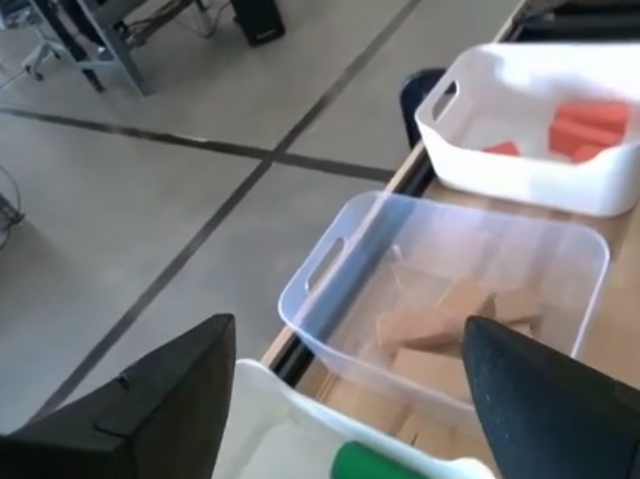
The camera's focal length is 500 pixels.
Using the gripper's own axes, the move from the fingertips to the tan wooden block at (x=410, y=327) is 6.5 centimeters to the right, 13.2 centimeters down and 25.2 centimeters forward.
